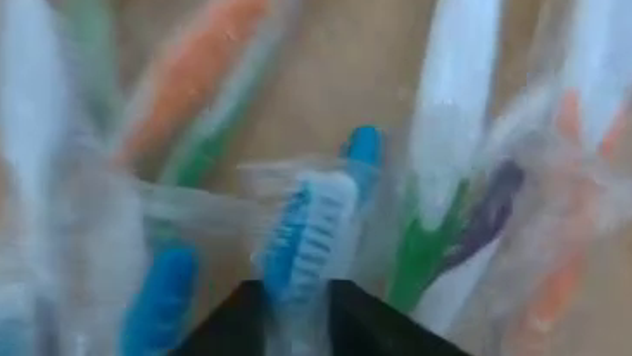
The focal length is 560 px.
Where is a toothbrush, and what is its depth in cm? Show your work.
Location: (461, 59)
Edge pixels: (418, 96), (486, 108)
Size in pixels = sqrt((486 - 418)^2 + (108 - 96)^2) = 69 px
Actual size ≈ 1.3 cm
Distance = focal length * actual size / size in pixels = 560 * 1.3 / 69 = 10.6 cm
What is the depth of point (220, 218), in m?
0.118
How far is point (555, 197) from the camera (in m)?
0.114
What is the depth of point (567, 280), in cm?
11.7
